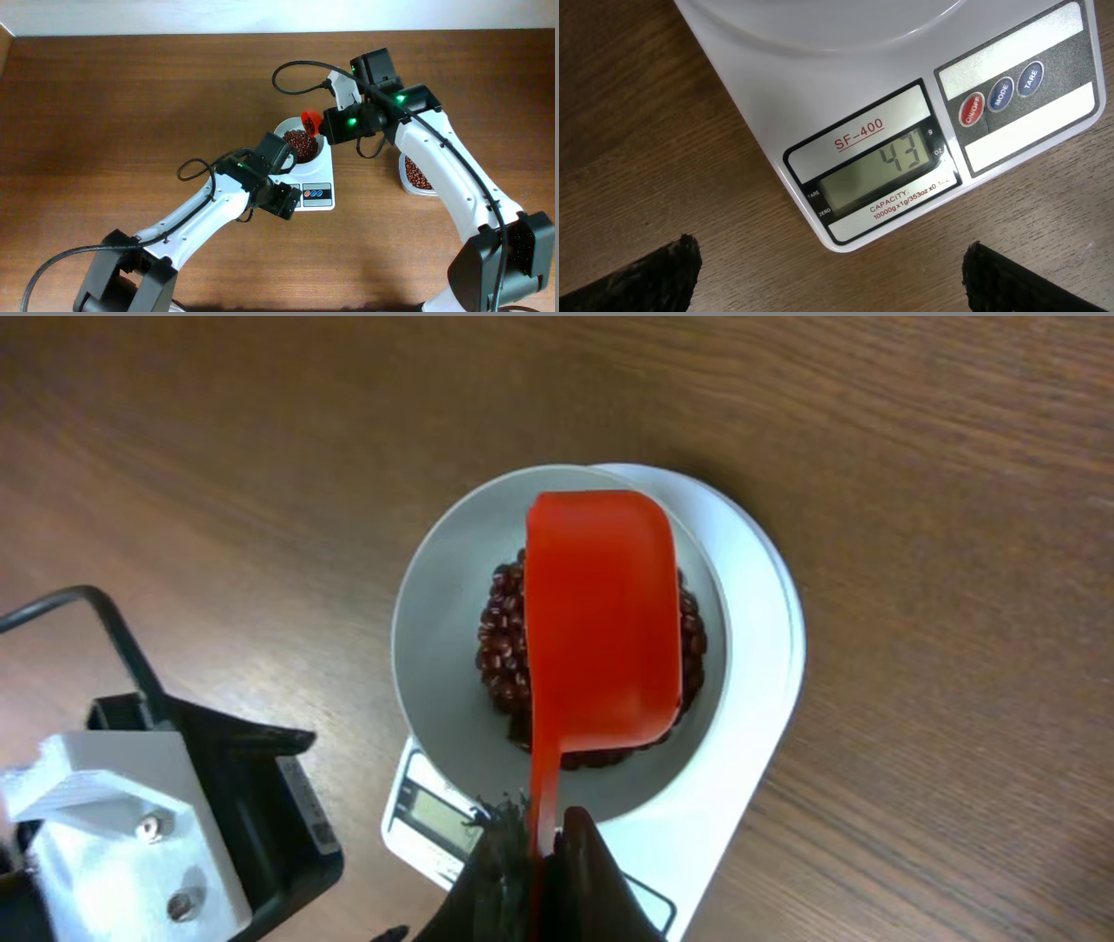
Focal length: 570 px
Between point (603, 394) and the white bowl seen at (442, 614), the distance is 13.4 cm.
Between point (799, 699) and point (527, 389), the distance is 19.7 cm.
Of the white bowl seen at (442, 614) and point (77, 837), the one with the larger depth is the white bowl seen at (442, 614).
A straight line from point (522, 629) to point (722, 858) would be 13.2 cm long.
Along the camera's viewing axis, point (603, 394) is 27.0 cm out.
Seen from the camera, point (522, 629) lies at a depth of 23.1 cm.
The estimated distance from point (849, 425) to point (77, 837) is 29.1 cm.
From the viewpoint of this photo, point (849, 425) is 23.0 cm away.
